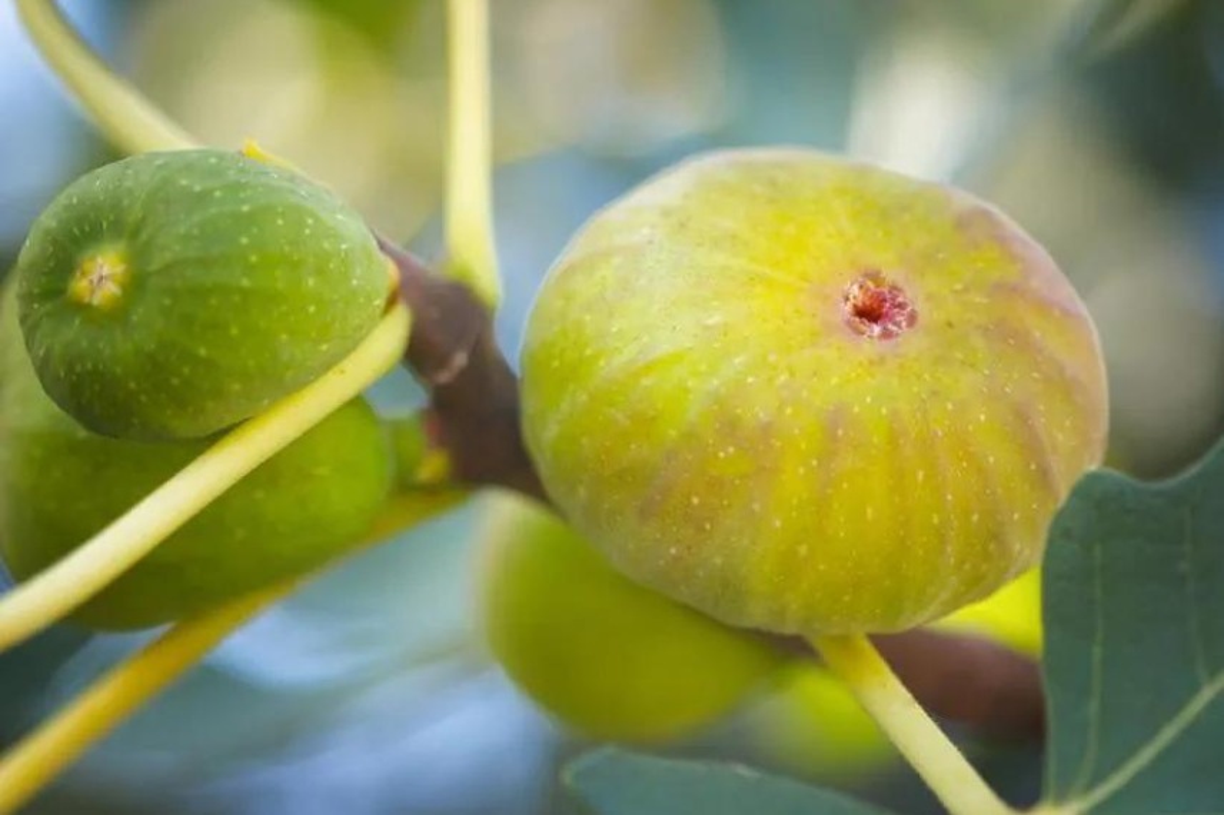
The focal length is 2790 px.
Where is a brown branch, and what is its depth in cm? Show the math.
Position in the image: (506, 463)
Endpoints: (386, 252), (1038, 732)
Size in pixels = sqrt((1038 - 386)^2 + (732 - 252)^2) = 810 px
Physical size: about 7.3 cm
Distance from the camera = focal length * physical size / size in pixels = 2790 * 7.3 / 810 = 25.1 cm
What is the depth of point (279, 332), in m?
0.216
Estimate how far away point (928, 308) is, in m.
0.227
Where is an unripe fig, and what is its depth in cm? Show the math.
Position in the image: (810, 393)
Endpoints: (522, 355), (1101, 432)
Size in pixels = sqrt((1101 - 522)^2 + (432 - 355)^2) = 584 px
Physical size: about 4.7 cm
Distance from the camera = focal length * physical size / size in pixels = 2790 * 4.7 / 584 = 22.5 cm
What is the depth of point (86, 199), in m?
0.217
